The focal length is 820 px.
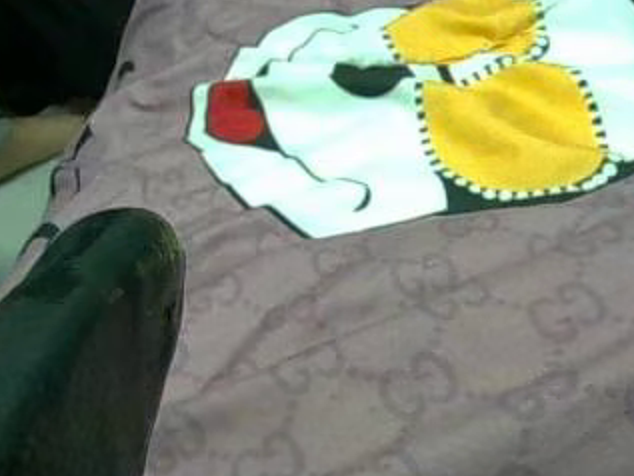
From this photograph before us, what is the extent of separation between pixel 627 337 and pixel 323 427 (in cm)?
6.8

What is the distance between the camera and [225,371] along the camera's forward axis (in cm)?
20.3

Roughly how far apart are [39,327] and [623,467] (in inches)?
4.93

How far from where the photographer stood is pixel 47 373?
6.7 centimetres

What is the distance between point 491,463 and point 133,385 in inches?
3.82

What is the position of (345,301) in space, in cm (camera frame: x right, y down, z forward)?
(0.8, 1.6, 21.1)

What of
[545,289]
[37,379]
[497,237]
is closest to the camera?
[37,379]

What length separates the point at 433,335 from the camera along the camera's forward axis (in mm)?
185

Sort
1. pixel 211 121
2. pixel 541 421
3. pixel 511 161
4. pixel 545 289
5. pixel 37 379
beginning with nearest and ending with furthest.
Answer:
pixel 37 379
pixel 541 421
pixel 545 289
pixel 511 161
pixel 211 121

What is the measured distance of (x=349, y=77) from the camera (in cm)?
32.2

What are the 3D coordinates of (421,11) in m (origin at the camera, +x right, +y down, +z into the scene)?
(0.046, -0.099, 0.348)

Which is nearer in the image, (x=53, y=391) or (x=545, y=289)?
(x=53, y=391)

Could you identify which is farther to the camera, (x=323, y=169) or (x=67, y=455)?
(x=323, y=169)

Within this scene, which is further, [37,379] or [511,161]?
[511,161]

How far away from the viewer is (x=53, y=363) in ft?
0.22

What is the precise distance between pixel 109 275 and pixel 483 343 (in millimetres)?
113

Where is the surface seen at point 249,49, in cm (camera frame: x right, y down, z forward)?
(-3.0, -8.4, 36.1)

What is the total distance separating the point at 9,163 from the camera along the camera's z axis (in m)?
1.02

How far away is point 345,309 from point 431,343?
32 millimetres

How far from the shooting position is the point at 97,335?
0.07 m

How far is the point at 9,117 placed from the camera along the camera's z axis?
1.03 m

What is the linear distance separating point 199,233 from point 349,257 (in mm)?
61

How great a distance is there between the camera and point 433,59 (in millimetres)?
324
